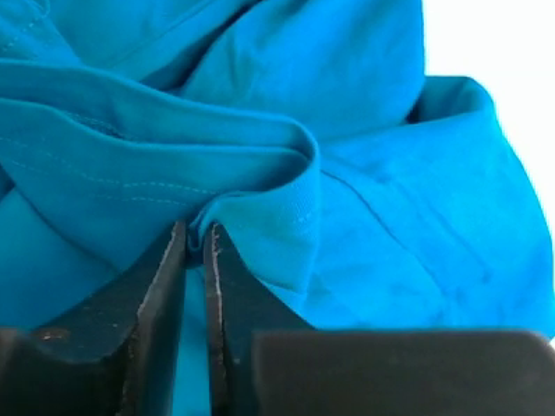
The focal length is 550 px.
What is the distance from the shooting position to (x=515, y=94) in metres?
0.243

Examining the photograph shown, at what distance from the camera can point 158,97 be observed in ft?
0.426

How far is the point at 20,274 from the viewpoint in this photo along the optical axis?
0.486 ft

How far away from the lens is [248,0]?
0.171m

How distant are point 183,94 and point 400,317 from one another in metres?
0.113

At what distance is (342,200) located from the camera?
16.1cm

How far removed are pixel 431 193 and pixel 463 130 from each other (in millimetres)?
23

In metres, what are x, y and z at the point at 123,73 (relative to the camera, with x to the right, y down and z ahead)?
(-0.046, -0.040, 0.156)

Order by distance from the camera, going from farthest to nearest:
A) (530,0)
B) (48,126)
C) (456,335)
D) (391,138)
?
(530,0) > (391,138) > (48,126) > (456,335)

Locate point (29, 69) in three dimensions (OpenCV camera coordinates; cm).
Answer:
(-5.9, -3.3, 12.3)

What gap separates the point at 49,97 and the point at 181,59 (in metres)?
0.048

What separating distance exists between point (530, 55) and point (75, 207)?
19.9 centimetres

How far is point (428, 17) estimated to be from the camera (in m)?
0.220

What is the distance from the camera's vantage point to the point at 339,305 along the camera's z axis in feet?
0.633

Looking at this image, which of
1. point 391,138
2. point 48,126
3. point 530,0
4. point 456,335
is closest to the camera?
point 456,335

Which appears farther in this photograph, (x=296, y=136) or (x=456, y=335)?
(x=296, y=136)

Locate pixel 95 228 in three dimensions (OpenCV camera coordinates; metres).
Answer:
(-0.050, 0.006, 0.146)

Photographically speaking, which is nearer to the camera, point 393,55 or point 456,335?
point 456,335

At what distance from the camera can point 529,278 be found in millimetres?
218

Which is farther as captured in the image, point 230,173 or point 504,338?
point 230,173

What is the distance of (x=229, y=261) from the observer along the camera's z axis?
0.113 metres

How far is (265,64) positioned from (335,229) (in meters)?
0.054

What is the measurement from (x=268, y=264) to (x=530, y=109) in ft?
0.530
